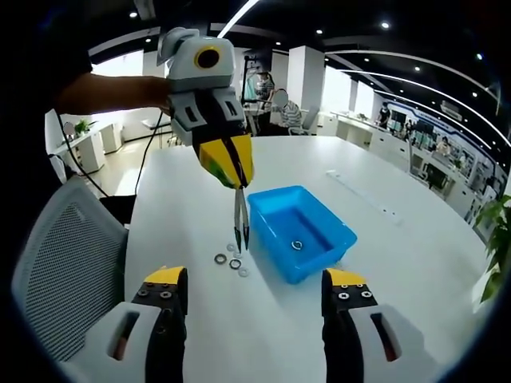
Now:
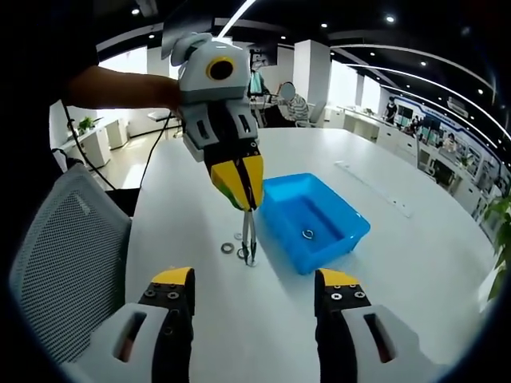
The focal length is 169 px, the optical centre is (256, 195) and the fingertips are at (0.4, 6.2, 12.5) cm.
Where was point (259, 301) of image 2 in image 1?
[251, 309]
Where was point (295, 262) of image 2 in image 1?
[284, 272]
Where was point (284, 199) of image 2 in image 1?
[274, 211]
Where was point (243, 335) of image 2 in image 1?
[236, 340]
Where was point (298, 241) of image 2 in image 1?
[287, 252]
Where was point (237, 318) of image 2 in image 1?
[230, 325]
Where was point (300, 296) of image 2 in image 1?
[290, 304]
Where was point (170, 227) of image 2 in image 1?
[164, 237]
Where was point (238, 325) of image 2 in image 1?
[231, 331]
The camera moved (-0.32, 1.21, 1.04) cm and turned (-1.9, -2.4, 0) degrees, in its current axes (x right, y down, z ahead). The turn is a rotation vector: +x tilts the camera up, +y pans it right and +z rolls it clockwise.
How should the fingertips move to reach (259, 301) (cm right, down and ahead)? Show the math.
Match in image 1: (251, 309)
Lens distortion: too large to triangulate
Depth by eye: about 17.0 cm
Right of the camera: about 0.4 cm
Down from the camera: about 12.5 cm
Offset = (right, down, depth) - fingertips = (0.4, 12.5, 17.0) - (0.4, 6.2, 12.5) = (0.0, 6.3, 4.5) cm
Is that point where the fingertips would close? no
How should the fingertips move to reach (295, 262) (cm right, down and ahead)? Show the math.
Match in image 1: (284, 272)
Lens distortion: small
Corrected for the turn = (284, 272) rotated by (1.9, 2.4, 0) degrees = (291, 266)
Parallax in x = 291 - 295 = -4 px, too small to triangulate
Depth by eye: about 20.7 cm
Right of the camera: about 5.1 cm
Down from the camera: about 8.9 cm
Offset = (right, down, depth) - fingertips = (5.1, 8.9, 20.7) - (0.4, 6.2, 12.5) = (4.7, 2.7, 8.2) cm
Is that point where the fingertips would close? no
